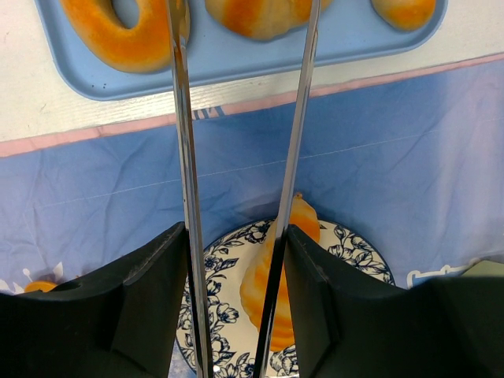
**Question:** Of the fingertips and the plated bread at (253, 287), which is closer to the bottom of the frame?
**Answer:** the plated bread at (253, 287)

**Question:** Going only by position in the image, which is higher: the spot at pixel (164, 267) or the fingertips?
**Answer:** the fingertips

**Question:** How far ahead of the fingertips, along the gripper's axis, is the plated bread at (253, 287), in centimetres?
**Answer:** about 2.1 centimetres

